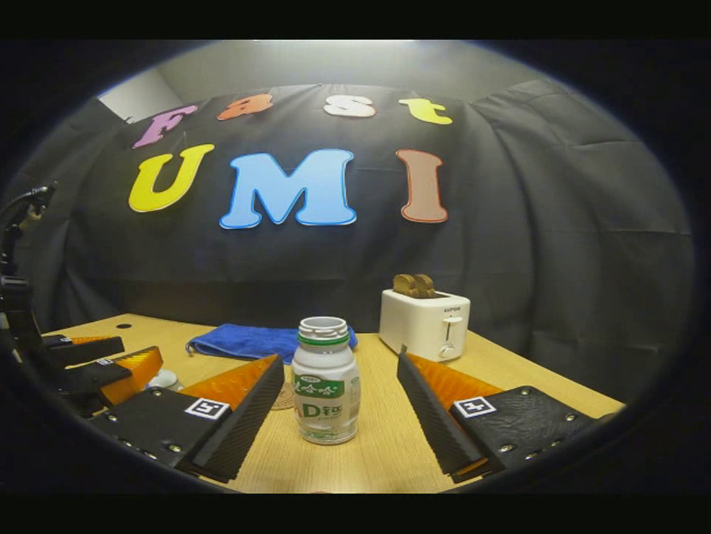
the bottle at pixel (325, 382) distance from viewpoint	15.8 cm
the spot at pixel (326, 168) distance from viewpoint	54.3 cm
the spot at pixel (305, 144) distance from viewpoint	53.3 cm
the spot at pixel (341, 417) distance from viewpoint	16.2 cm
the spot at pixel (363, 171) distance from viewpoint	55.3 cm
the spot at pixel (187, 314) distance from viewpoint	52.1 cm
